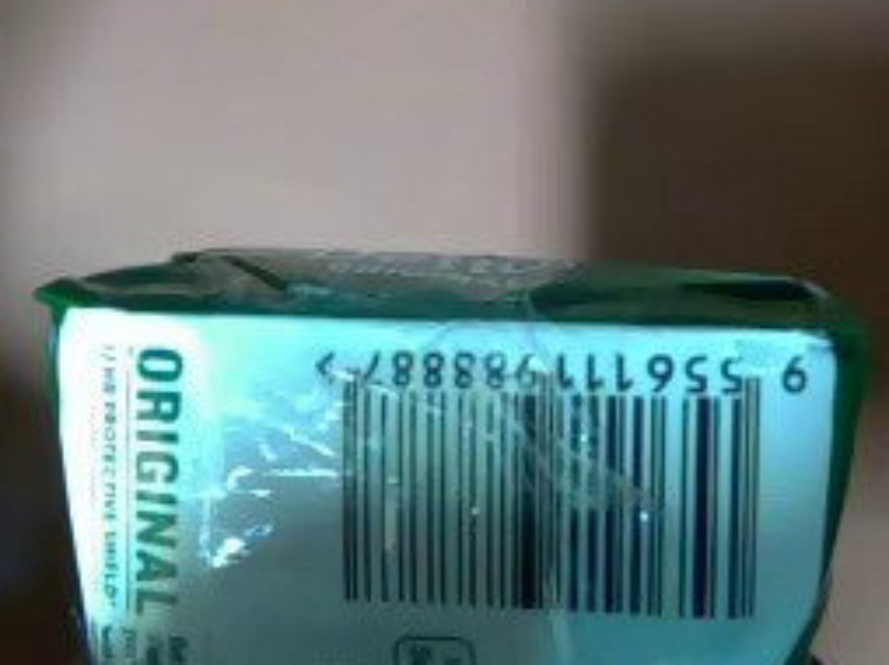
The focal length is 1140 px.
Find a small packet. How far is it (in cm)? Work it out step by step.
Pixel: (456, 474)
Endpoints: (85, 605), (820, 605)
Span in the image = 820 - 85 = 735 px
Real span ≈ 4.7 cm
Distance from the camera = focal length · real span / span in the image = 1140 · 4.7 / 735 = 7.3 cm
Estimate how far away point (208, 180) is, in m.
0.18
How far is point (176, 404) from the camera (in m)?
0.07
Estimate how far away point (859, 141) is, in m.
0.17
